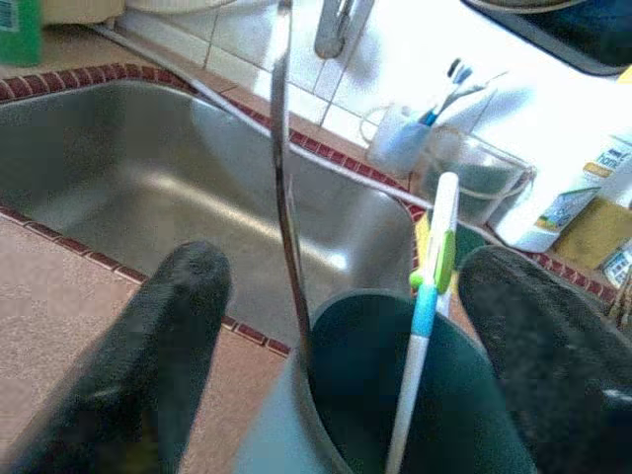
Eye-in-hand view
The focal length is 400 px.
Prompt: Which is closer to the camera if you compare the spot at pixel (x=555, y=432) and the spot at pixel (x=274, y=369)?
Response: The spot at pixel (x=555, y=432).

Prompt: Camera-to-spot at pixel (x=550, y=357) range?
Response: 3 inches.

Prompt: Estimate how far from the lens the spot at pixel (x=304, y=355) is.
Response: 5 inches.

